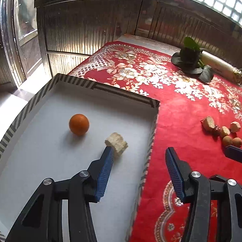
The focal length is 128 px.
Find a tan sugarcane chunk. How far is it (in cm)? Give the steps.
Pixel: (116, 143)
Edges: (110, 135), (123, 152)
Span in pixels = √((123 - 110)² + (152 - 135)²) = 21 px
True span ≈ 2.9 cm
Depth = focal length · true span / span in pixels = 128 · 2.9 / 21 = 17.7 cm
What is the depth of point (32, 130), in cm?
17.0
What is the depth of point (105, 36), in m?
0.637
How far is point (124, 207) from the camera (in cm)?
14.0
